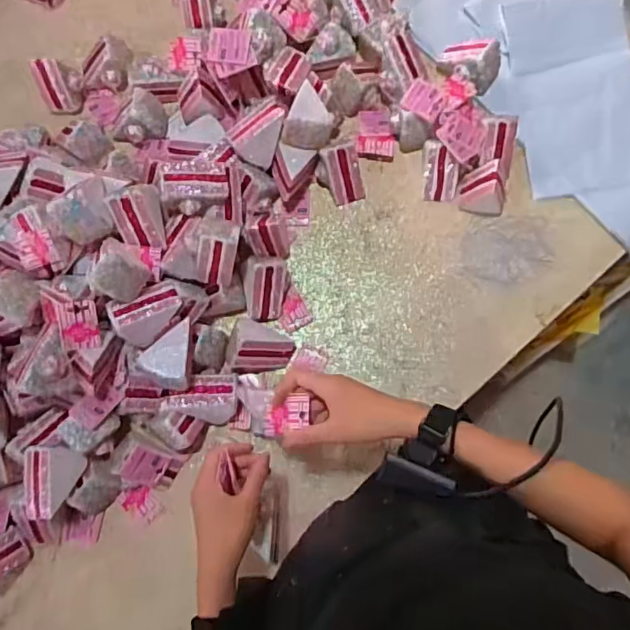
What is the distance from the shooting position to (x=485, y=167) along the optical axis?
0.754m

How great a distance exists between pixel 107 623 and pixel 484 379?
25.22 inches

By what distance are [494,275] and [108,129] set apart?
632mm

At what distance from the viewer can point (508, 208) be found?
80.2 centimetres

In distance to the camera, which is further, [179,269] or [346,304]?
[346,304]

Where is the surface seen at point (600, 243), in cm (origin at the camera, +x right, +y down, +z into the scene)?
(42.1, -10.5, 78.5)

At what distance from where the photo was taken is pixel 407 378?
76.1 centimetres

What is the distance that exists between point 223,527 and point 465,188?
1.825ft

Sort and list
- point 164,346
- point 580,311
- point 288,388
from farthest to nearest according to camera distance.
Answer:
point 580,311 → point 164,346 → point 288,388

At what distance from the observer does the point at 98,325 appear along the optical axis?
68.3cm

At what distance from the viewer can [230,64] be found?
748 mm

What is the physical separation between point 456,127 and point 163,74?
0.441 metres

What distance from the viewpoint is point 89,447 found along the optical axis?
0.693m

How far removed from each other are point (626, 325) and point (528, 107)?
34.15 inches

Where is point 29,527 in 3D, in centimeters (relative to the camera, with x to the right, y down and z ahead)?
(-39.1, 29.1, 73.1)

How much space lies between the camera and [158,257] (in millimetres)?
688

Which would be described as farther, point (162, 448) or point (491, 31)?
point (491, 31)

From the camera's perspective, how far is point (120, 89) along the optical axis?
0.836 metres

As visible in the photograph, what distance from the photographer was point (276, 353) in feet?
2.435

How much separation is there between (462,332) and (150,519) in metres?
0.513

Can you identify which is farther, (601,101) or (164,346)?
(601,101)

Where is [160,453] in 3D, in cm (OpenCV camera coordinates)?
(-21.0, 18.9, 72.5)

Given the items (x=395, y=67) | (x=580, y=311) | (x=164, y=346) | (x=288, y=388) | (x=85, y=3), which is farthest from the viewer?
(x=580, y=311)
